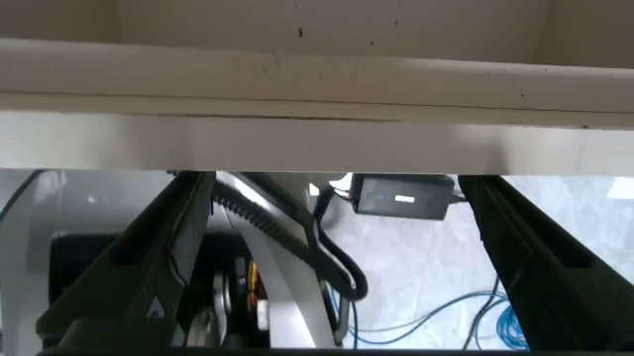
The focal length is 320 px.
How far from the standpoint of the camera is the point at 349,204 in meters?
0.72

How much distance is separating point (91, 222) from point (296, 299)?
318 mm

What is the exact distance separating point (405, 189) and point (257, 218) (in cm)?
35.0

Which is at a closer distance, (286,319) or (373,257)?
(286,319)

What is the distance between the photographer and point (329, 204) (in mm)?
712

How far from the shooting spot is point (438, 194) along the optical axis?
65.9 centimetres

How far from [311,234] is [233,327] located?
249 mm

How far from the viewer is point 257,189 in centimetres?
41.7

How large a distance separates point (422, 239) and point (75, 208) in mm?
685

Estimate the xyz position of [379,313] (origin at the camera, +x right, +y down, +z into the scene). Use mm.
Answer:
(172, 360, 854)

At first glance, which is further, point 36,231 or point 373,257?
point 373,257

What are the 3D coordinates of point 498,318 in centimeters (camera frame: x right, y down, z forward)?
(50.7, 38.8, 88.2)

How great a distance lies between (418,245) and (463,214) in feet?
0.42

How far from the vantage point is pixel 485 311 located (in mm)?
874

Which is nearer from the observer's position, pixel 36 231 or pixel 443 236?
pixel 36 231

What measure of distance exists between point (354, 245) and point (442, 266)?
244 mm

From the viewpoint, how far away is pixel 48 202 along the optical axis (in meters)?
0.45

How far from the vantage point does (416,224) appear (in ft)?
2.48

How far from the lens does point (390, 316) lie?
0.86m

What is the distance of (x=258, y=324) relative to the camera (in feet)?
1.96

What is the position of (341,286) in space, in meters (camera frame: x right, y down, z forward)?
(0.041, 0.168, 0.501)
